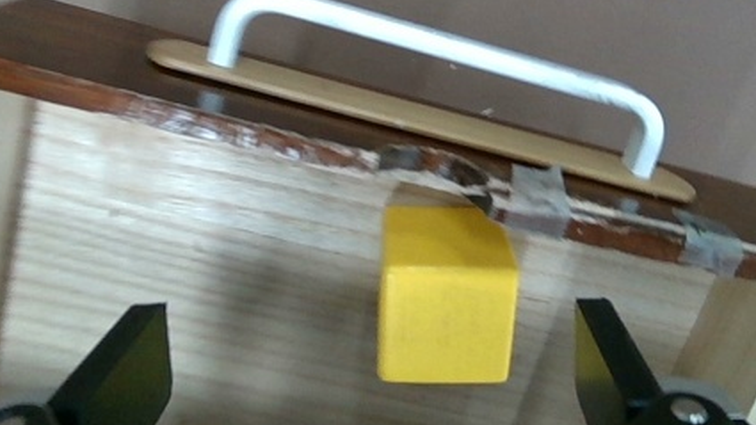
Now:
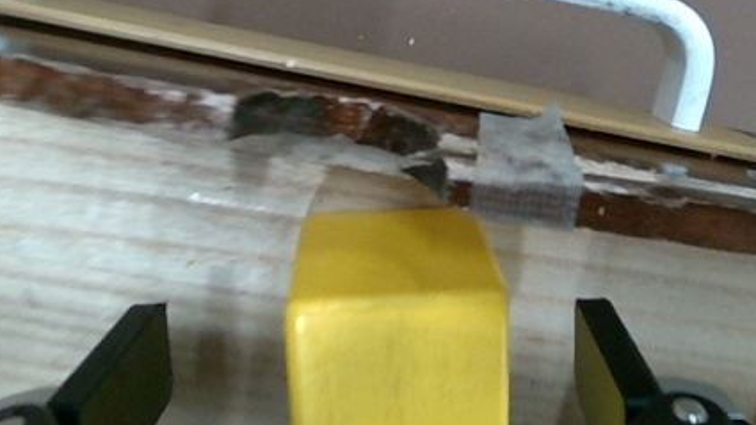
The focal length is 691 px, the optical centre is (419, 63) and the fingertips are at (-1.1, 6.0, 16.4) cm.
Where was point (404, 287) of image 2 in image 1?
[455, 262]
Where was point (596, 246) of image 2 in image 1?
[578, 241]
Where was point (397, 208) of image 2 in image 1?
[445, 206]
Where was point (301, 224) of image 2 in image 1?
[381, 212]
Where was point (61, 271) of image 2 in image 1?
[219, 229]
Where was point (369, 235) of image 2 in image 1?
[429, 225]
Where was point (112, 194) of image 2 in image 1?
[258, 183]
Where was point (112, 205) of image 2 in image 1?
[257, 190]
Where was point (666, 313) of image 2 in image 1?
[621, 288]
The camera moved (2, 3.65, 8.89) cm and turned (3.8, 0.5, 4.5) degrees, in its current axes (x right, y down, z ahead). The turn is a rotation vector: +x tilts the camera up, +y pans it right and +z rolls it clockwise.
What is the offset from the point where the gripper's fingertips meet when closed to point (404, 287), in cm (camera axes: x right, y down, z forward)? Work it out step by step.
Match in image 1: (455, 262)
Lens distortion: small
With the camera's turn undone = (455, 262) rotated by (-3.8, -0.5, -4.5) degrees = (467, 309)
Shift in x = 467 − 404 = 63 px
Pixels from centre = 467 − 419 = 48 px
Depth = (focal length × move right − pixels from centre × move ahead) / shift = (691 × 2 − 48 × 8.89) / 63 = (1382 − 426.72) / 63 = 955.28 / 63 = 15.2 cm
Right of the camera = (x − centre x) × depth / focal length = (404 − 419) × 15.2 / 691 = -0.3 cm
Down from the camera = (y − centre y) × depth / focal length = (287 − 63) × 15.2 / 691 = 4.9 cm
From the fingertips = (right, down, depth) − fingertips = (-0.3, 4.9, 15.2) − (-1.1, 6.0, 16.4) = (0.8, -1.1, -1.2) cm
Between the fingers? maybe
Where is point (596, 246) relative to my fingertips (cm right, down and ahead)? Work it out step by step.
Match in image 1: (578, 241)
Lens distortion: small
With the camera's turn undone = (578, 241) rotated by (-3.8, -0.5, -4.5) degrees = (590, 277)
Shift in y = 277 − 246 = 31 px
Pixels from centre = 277 − 63 = 214 px
Depth = (focal length × move down − pixels from centre × move ahead) / shift = (691 × 3.65 − 214 × 8.89) / 31 = (2522.15 − 1902.46) / 31 = 619.69 / 31 = 20.0 cm
Right of the camera = (x − centre x) × depth / focal length = (596 − 419) × 20.0 / 691 = 5.1 cm
Down from the camera = (y − centre y) × depth / focal length = (246 − 63) × 20.0 / 691 = 5.3 cm
From the fingertips = (right, down, depth) − fingertips = (5.1, 5.3, 20.0) − (-1.1, 6.0, 16.4) = (6.2, -0.7, 3.6) cm
Between the fingers? no
